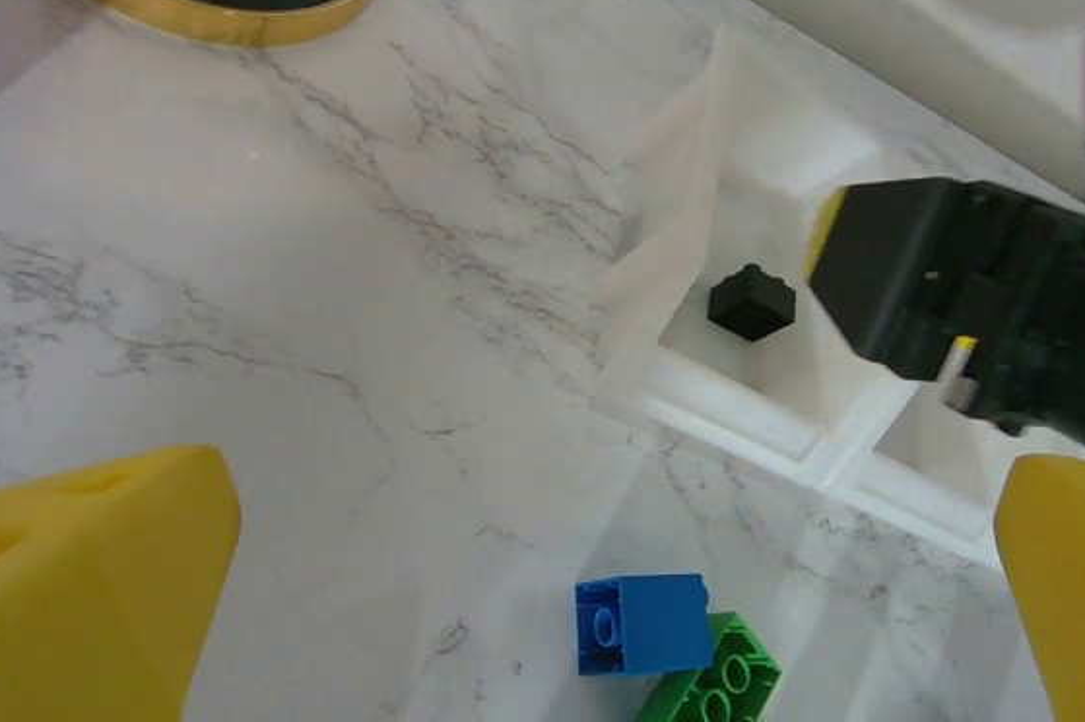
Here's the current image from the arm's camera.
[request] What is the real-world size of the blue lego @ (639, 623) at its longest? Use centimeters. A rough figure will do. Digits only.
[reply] 5
